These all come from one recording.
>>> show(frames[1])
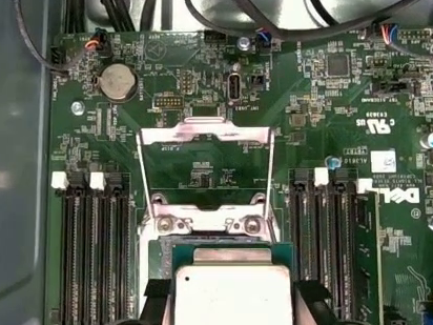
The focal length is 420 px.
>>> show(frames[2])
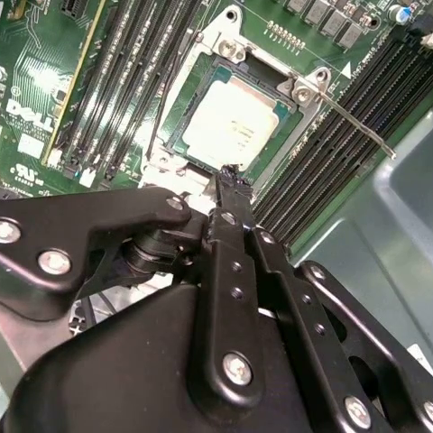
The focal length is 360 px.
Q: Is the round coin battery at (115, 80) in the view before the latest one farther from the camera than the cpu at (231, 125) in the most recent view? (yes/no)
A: yes
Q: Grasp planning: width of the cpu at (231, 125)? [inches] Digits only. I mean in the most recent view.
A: 1.7
